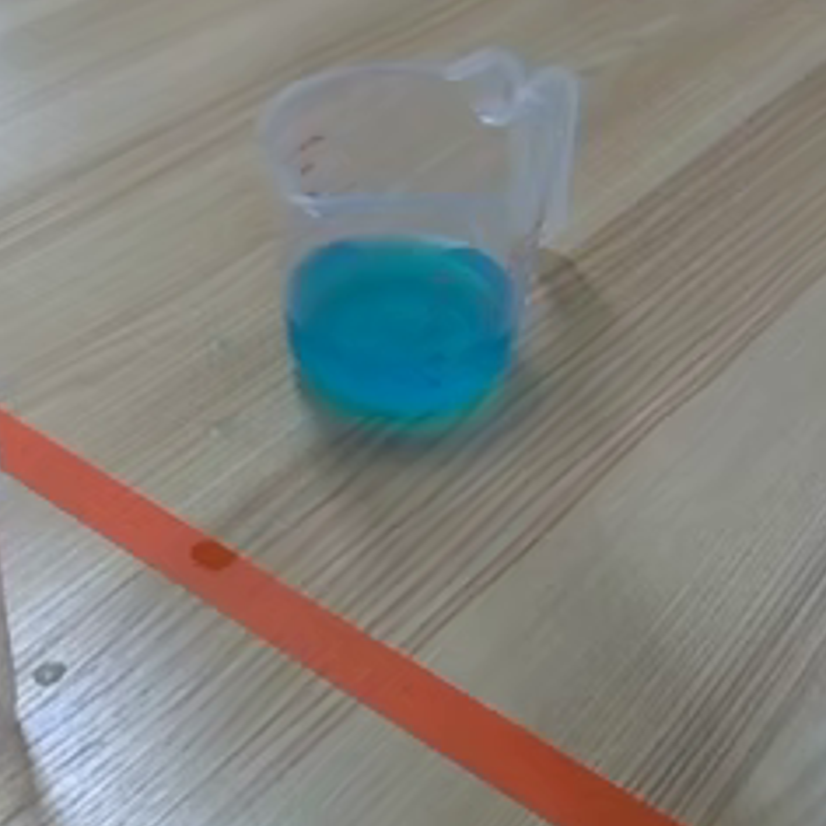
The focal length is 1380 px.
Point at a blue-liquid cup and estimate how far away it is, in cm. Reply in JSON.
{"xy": [407, 236], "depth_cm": 39.8}
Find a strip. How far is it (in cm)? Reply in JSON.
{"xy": [376, 673], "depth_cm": 36.3}
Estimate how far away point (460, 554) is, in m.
0.397
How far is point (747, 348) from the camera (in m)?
0.474
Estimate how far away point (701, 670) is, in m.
0.365
